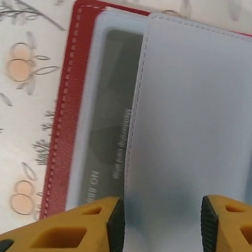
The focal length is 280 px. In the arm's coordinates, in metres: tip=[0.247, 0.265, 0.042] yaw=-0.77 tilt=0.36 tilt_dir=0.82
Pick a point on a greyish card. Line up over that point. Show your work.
Greyish card: pixel (108, 131)
Where the gripper would land: (163, 200)
Offset right in the picture ~ -0.022 m
Offset up in the picture ~ 0.023 m
Picture right, in the arm's axes = (cos(yaw), sin(yaw)) = (cos(-0.77), sin(-0.77)) = (0.718, -0.696)
Picture up, in the arm's axes = (-sin(yaw), cos(yaw)) = (0.696, 0.718)
Move = offset right * picture right + offset up * picture up = -0.022 * (0.718, -0.696) + 0.023 * (0.696, 0.718) = (0.000, 0.032) m
Target = tip + move = (0.247, 0.265) + (0.000, 0.032) = (0.247, 0.297) m
Distance to move = sqrt(0.000**2 + 0.032**2) = 0.032 m
Lined up before the move (within 0.02 m)? 0.032 >= 0.02, so no
